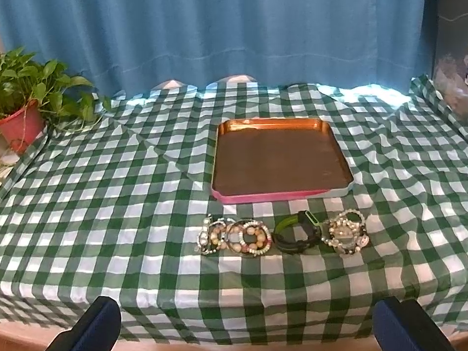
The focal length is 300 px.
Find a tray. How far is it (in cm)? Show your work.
Location: (288, 158)
Opposite edges: (214, 163), (342, 155)
Apparent size = √((342 − 214)² + (163 − 155)²) = 128 px
Physical size ≈ 25.9 cm
Depth = focal length × physical size / apparent size = 300 × 25.9 / 128 = 60.7 cm
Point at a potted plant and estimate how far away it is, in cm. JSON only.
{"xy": [16, 94], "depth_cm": 56.5}
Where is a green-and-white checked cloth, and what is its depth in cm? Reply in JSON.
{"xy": [103, 208], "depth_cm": 51.6}
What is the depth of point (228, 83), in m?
0.857
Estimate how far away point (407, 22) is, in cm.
59.5
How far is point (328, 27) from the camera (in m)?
0.647
